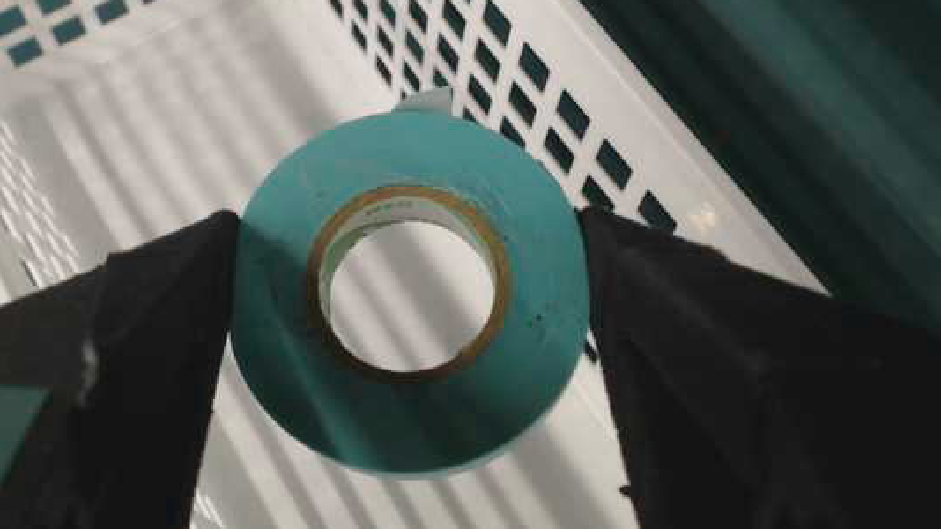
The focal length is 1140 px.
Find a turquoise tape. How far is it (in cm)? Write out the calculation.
Pixel: (400, 425)
Endpoints: (237, 282), (587, 304)
Apparent span = √((587 - 237)² + (304 - 282)²) = 351 px
Real span ≈ 4.5 cm
Depth = focal length × real span / apparent span = 1140 × 4.5 / 351 = 14.6 cm
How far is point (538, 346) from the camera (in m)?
0.143
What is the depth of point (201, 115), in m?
0.382
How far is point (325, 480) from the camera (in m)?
0.327
